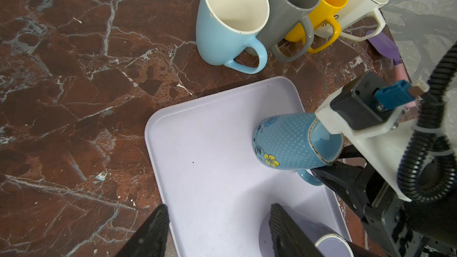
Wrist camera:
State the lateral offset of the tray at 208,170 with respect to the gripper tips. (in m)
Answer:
left by 0.014 m
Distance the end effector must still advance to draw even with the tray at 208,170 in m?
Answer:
roughly 0.132 m
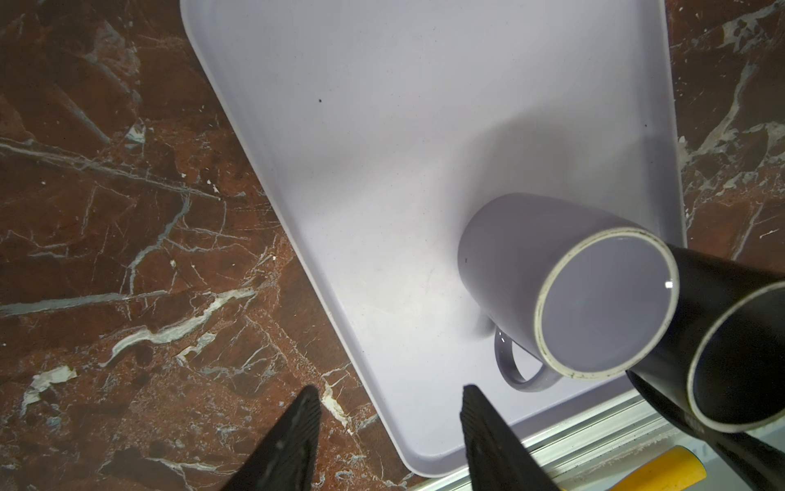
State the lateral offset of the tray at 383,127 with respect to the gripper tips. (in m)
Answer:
left by 0.003 m
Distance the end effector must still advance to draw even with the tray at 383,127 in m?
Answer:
roughly 0.134 m
